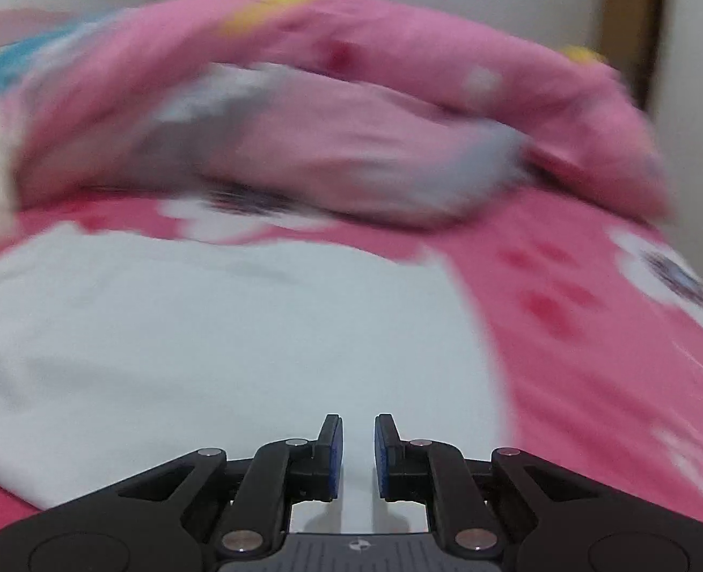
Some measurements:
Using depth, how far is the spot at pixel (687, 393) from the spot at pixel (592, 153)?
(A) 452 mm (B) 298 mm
(A)
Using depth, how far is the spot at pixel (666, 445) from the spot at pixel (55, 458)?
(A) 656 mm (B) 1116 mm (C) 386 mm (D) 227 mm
(C)
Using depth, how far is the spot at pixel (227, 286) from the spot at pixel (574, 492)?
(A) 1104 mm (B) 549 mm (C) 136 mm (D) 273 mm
(D)
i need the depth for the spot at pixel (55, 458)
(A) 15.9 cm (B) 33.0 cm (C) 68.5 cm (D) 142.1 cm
(A)
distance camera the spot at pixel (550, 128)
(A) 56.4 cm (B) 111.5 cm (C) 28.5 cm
(A)
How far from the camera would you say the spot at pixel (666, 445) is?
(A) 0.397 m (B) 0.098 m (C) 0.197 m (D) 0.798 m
(C)
